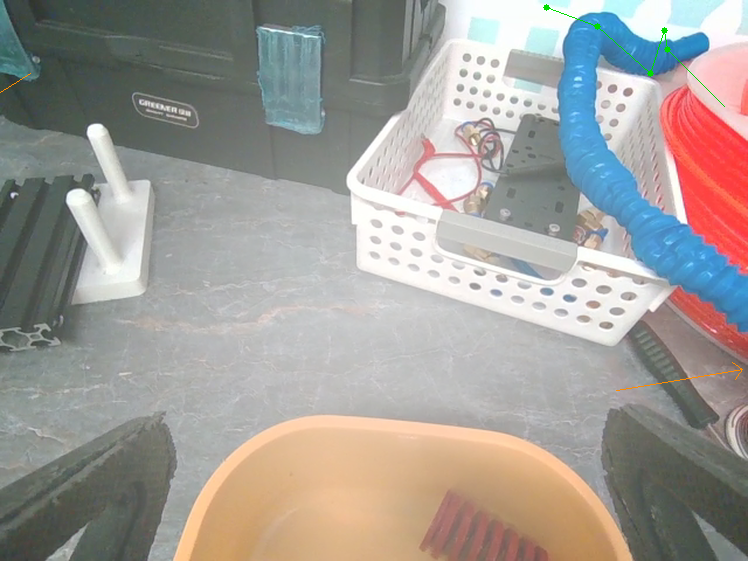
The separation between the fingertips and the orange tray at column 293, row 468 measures 126 mm.
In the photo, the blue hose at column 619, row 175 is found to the right of the gripper.
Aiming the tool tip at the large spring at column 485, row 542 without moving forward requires 49 mm right and 121 mm down.
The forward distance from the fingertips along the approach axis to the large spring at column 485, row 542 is 56 mm.
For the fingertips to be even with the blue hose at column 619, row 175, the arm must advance 189 mm.
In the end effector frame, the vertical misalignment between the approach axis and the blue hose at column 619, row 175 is 9 mm up.
